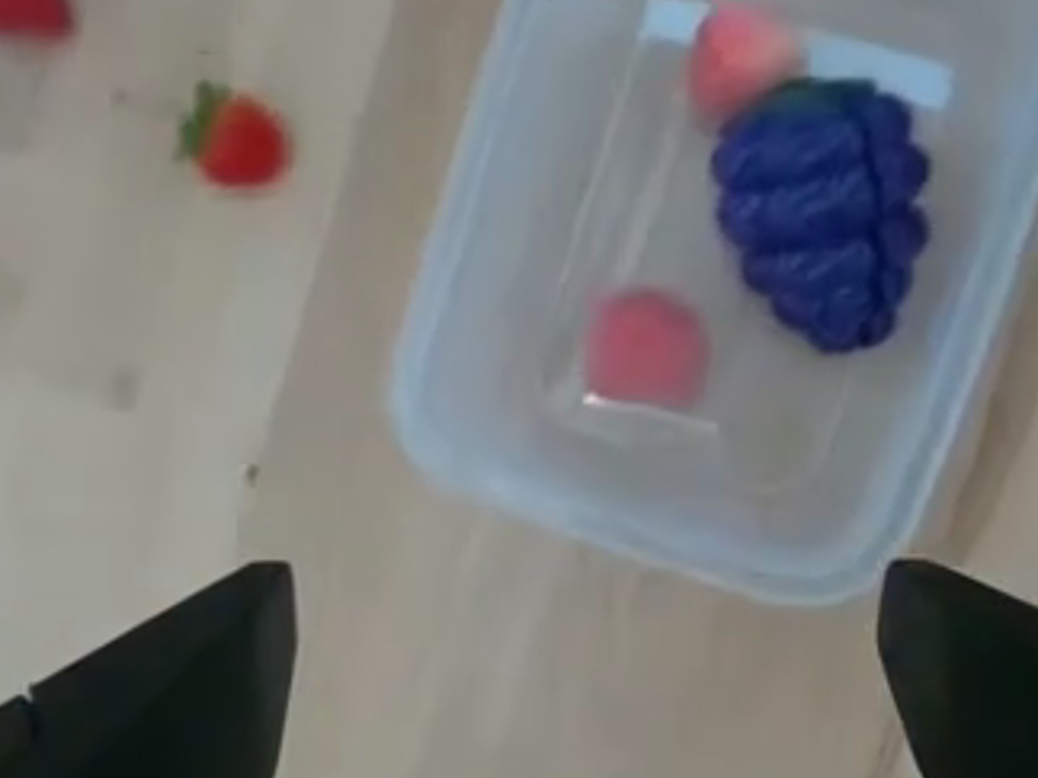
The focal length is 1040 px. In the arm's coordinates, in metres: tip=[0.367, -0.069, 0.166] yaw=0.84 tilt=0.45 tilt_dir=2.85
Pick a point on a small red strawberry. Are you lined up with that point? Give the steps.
Small red strawberry: at (232, 136)
Spot straight below the gripper: (674, 542)
Gap right in the image ~ -0.123 m
Gap up in the image ~ 0.117 m
Image right, in the arm's axes = (cos(yaw), sin(yaw)) = (cos(0.84), sin(0.84)) = (0.667, 0.745)
Image up, in the arm's axes = (-sin(yaw), cos(yaw)) = (-0.745, 0.667)
Move = gap right * image right + gap up * image up = -0.123 * (0.667, 0.745) + 0.117 * (-0.745, 0.667) = (-0.169, -0.014) m
New position = tip + move = (0.367, -0.069) + (-0.169, -0.014) = (0.198, -0.083) m
Distance to move = sqrt((-0.169)**2 + (-0.014)**2) = 0.170 m
Lined up (within 0.02 m)? 0.170 >= 0.02, so no
